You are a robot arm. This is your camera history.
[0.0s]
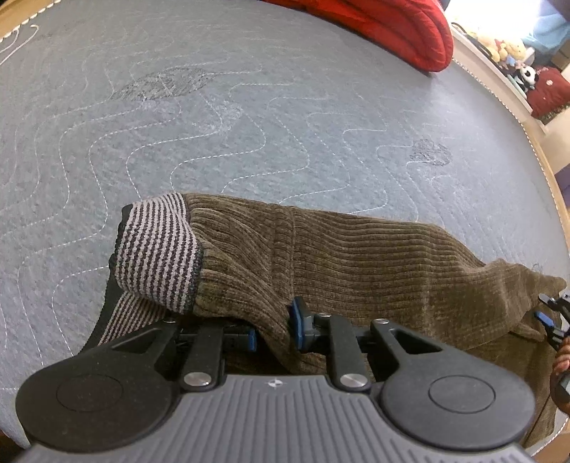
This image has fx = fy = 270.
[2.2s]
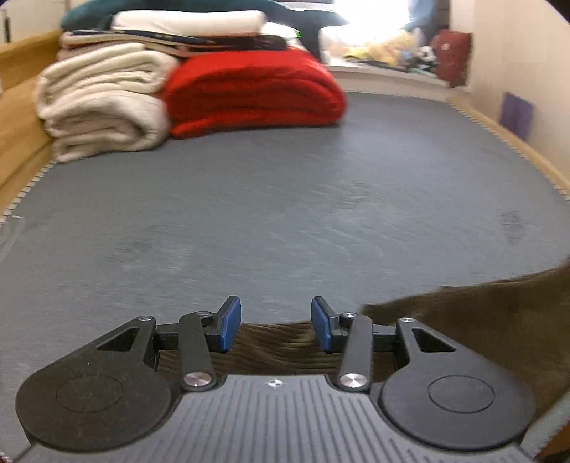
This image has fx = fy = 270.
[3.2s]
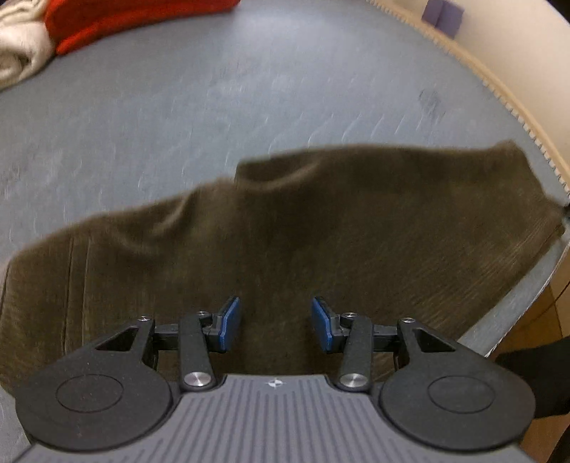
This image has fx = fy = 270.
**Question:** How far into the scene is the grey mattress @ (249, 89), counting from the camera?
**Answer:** 0.378 meters.

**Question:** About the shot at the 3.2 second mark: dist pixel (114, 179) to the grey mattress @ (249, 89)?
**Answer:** 0.253 meters.

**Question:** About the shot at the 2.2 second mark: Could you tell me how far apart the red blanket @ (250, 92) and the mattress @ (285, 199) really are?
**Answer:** 0.447 meters.

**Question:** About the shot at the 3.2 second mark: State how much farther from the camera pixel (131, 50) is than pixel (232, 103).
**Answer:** 0.092 meters.

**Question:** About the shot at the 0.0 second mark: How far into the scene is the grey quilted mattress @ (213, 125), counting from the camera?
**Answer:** 0.296 meters.

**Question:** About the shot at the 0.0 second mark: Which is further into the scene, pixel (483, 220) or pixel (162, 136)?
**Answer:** Pixel (483, 220).

